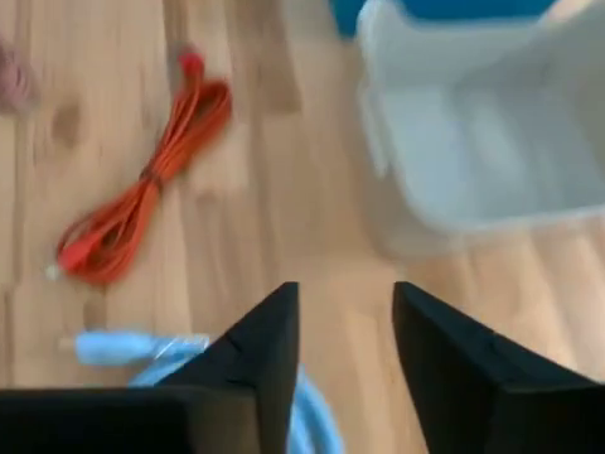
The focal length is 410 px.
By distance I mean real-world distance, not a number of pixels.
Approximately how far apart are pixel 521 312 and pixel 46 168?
308 mm

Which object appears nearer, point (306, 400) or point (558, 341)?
point (306, 400)

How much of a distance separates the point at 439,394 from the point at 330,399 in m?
0.16

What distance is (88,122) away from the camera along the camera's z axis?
265 mm

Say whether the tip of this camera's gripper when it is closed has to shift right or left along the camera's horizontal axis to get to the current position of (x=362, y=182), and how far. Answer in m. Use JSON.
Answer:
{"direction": "right", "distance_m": 0.027}

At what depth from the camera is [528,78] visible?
0.31 meters

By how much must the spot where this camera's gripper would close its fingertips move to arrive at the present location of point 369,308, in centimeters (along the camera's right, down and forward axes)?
(2.7, 3.0, 13.5)

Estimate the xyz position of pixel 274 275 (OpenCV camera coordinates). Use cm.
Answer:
(-1.7, 2.9, 24.5)

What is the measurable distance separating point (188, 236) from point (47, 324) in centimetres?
8.8

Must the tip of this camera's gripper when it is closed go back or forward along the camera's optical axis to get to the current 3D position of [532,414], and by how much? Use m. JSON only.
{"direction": "back", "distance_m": 0.060}

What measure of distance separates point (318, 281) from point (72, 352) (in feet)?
0.46

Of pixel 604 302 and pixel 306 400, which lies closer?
pixel 306 400

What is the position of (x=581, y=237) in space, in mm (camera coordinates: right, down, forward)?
(193, 7, 275)

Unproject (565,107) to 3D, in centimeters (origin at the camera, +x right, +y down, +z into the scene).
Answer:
(20.2, -9.1, 30.5)

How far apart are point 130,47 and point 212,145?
0.10 meters

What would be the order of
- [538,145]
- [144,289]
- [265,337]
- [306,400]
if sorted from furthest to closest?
[538,145] > [144,289] > [306,400] > [265,337]

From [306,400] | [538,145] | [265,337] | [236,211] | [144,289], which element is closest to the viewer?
[265,337]

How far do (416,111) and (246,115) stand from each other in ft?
0.40

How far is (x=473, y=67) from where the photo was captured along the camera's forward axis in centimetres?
28.8

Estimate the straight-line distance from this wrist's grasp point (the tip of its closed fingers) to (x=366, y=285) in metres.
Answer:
0.14

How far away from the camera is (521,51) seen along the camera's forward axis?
0.28m

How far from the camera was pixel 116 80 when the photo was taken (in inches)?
10.92

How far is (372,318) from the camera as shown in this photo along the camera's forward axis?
0.24 metres

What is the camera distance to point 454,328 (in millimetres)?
75

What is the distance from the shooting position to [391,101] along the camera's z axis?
29.2 centimetres

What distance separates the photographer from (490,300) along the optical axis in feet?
0.83
